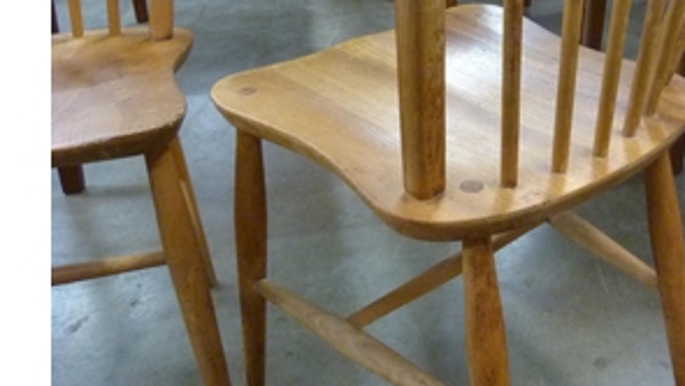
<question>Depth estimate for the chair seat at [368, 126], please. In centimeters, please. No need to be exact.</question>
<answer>Relative to the camera, the chair seat at [368, 126] sits at a depth of 95 cm.</answer>
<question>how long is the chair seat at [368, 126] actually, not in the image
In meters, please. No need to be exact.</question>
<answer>At its longest, the chair seat at [368, 126] measures roughly 0.42 m.</answer>
